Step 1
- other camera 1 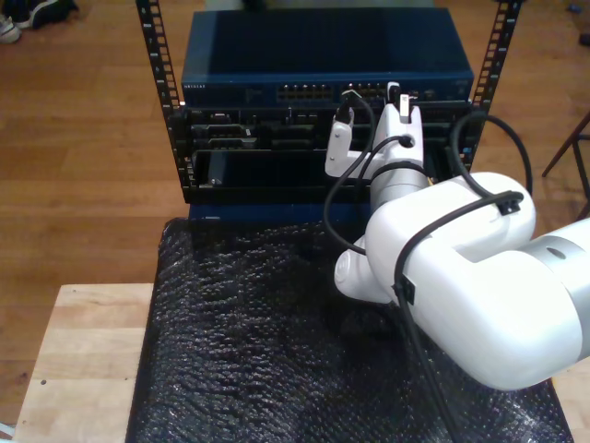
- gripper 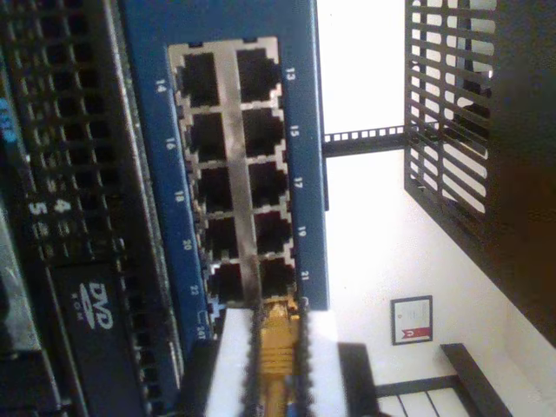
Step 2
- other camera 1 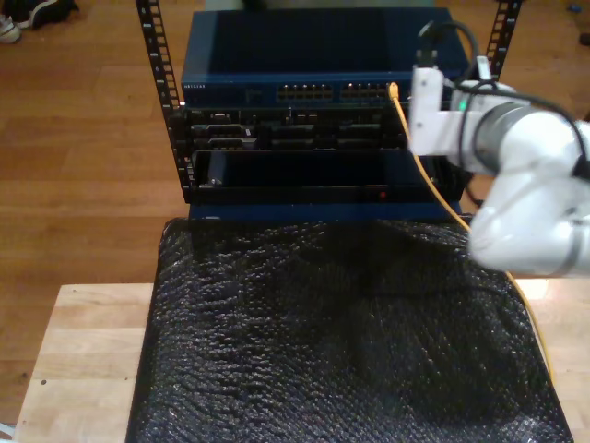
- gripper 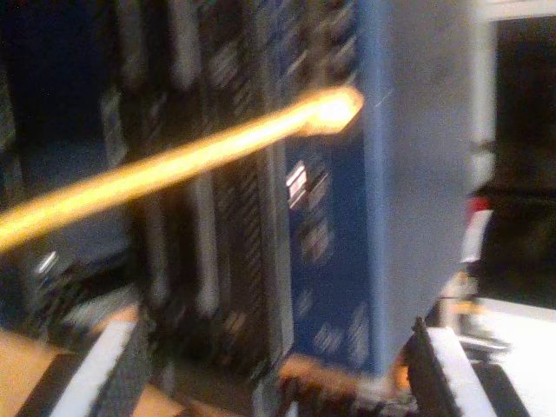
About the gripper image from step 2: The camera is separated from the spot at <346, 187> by 0.226 m.
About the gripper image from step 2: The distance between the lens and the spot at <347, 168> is 0.224 m.
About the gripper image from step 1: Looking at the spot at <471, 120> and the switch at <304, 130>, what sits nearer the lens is the switch at <304, 130>.
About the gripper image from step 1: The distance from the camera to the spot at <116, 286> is 0.134 m.
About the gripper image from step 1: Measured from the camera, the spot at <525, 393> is 3.075 m away.
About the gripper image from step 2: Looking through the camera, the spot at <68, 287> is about 0.348 m away.
